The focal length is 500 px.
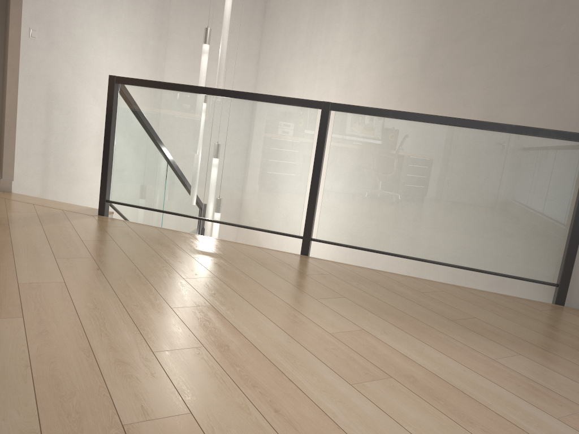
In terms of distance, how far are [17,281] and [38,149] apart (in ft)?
8.16

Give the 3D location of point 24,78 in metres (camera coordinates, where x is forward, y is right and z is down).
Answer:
(3.96, -2.10, -1.10)

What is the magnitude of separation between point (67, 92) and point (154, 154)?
1557 millimetres

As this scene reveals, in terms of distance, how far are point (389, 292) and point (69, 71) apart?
11.4 ft

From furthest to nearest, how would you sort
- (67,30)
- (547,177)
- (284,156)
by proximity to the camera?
(67,30) > (284,156) > (547,177)

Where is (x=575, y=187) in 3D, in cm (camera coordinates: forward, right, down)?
(301, 171, -18)

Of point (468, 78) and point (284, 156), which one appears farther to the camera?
point (468, 78)

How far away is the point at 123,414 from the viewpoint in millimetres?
1293

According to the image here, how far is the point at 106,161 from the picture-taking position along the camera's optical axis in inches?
141

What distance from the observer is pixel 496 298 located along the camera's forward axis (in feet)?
9.55

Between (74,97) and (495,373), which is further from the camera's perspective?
(74,97)

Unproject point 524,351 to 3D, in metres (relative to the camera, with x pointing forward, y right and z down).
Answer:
(2.13, 1.00, 0.57)

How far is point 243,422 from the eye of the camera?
133cm

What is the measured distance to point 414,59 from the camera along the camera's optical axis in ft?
13.7

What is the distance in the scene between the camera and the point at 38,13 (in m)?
3.99

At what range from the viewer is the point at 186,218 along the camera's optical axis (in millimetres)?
5070

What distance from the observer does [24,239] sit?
2767mm

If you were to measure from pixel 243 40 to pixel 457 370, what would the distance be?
553 cm

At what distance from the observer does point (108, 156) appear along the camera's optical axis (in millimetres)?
3581

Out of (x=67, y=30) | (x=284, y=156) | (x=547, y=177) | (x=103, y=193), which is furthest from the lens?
(x=67, y=30)

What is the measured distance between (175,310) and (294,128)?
5.30 ft

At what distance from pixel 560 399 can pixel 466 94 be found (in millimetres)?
2543

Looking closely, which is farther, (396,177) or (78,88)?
(78,88)
